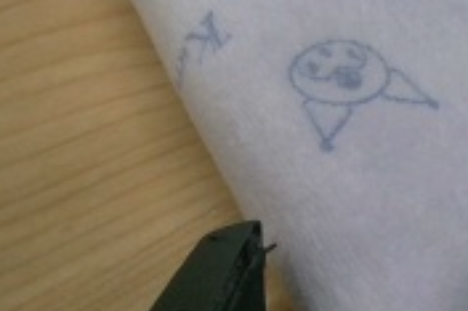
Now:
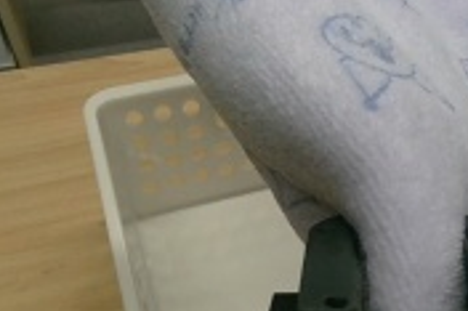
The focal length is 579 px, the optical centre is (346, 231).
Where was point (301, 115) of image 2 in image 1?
moved
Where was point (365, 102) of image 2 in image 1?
moved
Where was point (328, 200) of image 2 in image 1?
moved
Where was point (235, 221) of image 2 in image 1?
out of view
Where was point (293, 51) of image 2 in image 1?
moved
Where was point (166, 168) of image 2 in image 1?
out of view
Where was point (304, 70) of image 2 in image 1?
moved
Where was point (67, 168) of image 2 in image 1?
out of view
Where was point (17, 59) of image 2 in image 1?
out of view
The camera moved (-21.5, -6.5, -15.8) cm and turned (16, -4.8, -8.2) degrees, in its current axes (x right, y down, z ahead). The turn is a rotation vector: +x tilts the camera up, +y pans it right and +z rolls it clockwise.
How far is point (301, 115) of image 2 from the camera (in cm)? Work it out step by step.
In image 1: it moved, so can't triangulate
Depth ≈ 9.1 cm
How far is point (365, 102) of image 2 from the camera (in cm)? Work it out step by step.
In image 1: it moved, so can't triangulate
Depth ≈ 9.3 cm
